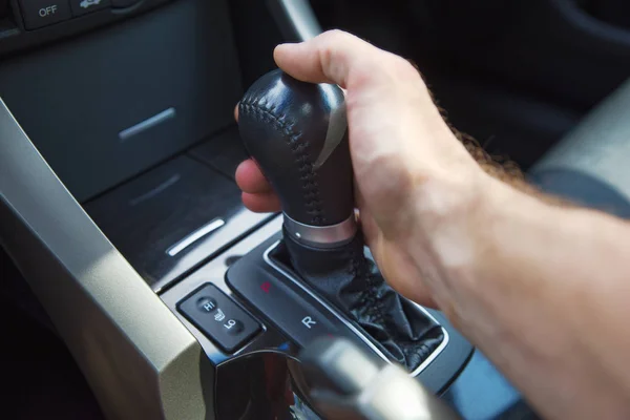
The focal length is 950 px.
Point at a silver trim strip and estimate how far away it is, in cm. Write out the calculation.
Position in the image: (353, 327)
Edge pixels: (263, 257), (435, 358)
Span in pixels = √((435 - 263)² + (358 - 257)²) = 199 px
Real span ≈ 10.9 cm
Depth = focal length × real span / span in pixels = 950 × 10.9 / 199 = 52.0 cm
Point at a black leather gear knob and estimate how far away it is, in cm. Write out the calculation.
Position in the image: (301, 147)
Edge pixels: (270, 74), (333, 239)
Span in pixels = √((333 - 270)² + (239 - 74)²) = 177 px
Real span ≈ 9.0 cm
Depth = focal length × real span / span in pixels = 950 × 9.0 / 177 = 48.3 cm
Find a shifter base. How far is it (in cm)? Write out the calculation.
Position in the image: (308, 309)
Edge pixels: (228, 271), (461, 368)
Span in pixels = √((461 - 228)² + (368 - 271)²) = 252 px
Real span ≈ 14.2 cm
Depth = focal length × real span / span in pixels = 950 × 14.2 / 252 = 53.5 cm
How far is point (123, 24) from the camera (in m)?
0.60
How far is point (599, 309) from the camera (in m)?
0.39
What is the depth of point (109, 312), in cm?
48.6
